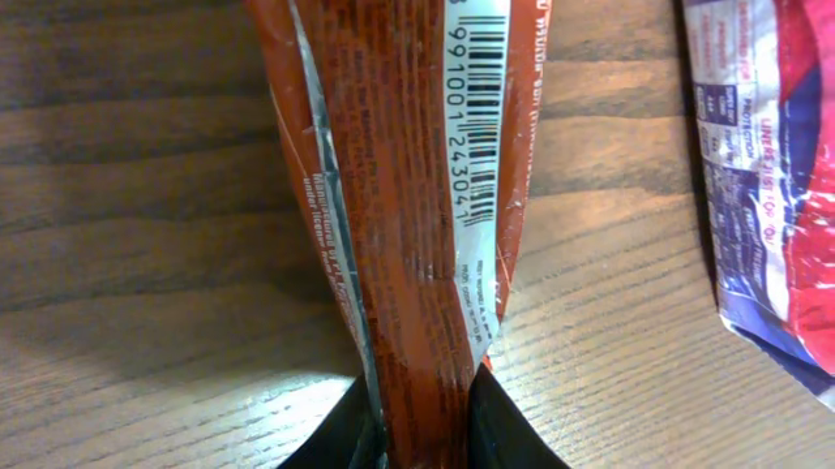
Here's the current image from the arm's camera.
Question: Can you tell how far the packet at (407, 77) is from the camera?
1: 0.064m
2: 0.153m
3: 0.236m
4: 0.099m
Answer: 1

Question: what sideways move puts the gripper in line with the packet at (407, 77)?
Answer: Left 0.001m.

